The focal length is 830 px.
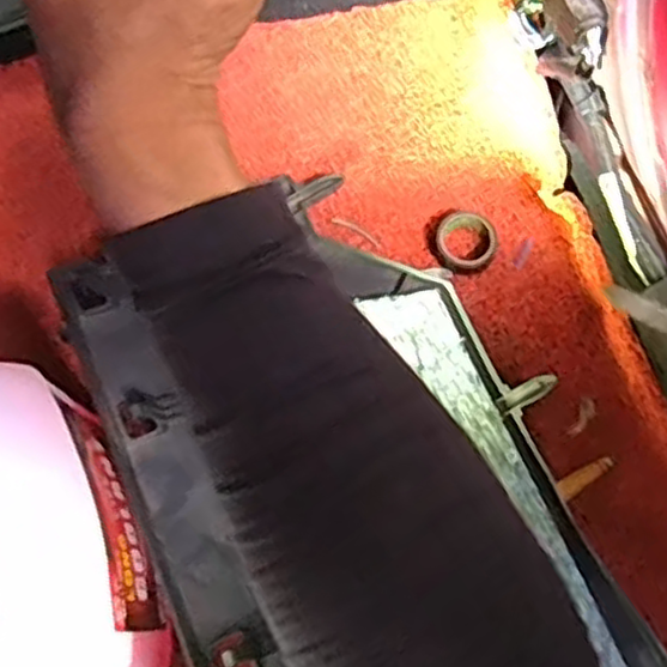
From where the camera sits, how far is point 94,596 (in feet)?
1.413

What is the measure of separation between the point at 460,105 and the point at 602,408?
0.820ft

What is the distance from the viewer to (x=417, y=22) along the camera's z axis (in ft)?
1.963

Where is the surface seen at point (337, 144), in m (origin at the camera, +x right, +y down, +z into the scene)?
(0.005, -0.146, 0.621)

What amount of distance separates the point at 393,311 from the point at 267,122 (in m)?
0.180

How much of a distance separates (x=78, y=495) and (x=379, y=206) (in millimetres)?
290

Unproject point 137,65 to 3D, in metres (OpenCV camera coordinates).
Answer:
(-0.049, -0.070, 0.217)

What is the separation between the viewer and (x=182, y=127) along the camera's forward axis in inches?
9.24

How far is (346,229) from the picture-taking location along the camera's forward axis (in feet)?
2.021

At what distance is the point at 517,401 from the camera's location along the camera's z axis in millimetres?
516

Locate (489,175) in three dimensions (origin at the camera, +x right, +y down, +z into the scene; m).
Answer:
(0.120, -0.122, 0.611)

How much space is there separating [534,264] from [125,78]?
0.424 metres

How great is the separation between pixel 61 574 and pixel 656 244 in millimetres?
387

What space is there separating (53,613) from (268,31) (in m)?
0.400

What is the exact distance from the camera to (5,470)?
42.8 cm

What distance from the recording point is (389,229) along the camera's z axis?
0.614 m

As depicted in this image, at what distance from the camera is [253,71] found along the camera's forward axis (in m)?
0.605

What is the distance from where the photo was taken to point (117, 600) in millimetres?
448
